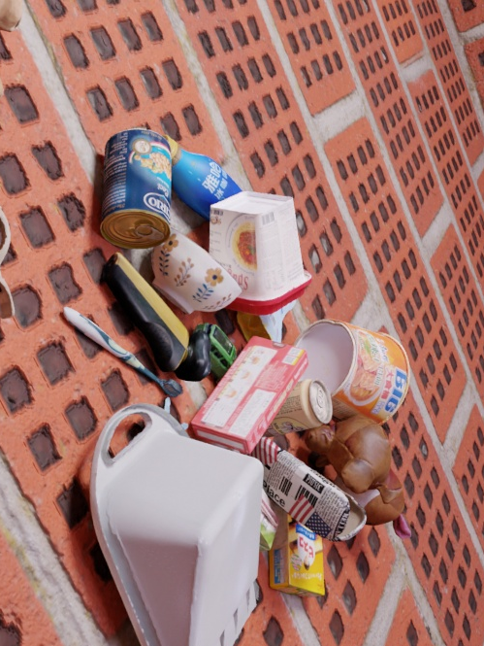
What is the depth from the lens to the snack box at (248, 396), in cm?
103.7
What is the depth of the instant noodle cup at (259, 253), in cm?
108.6
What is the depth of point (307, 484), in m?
1.01
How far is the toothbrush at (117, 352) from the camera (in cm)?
93.5
